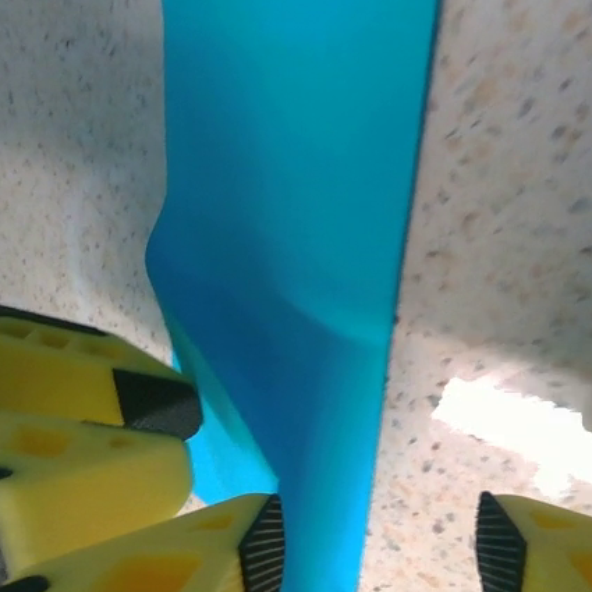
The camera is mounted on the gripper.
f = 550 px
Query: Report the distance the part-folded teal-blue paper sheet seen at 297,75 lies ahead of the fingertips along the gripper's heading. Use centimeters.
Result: About 7 cm.
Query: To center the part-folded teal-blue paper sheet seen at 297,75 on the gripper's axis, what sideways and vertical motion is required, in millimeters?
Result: 20 mm left; 67 mm up.
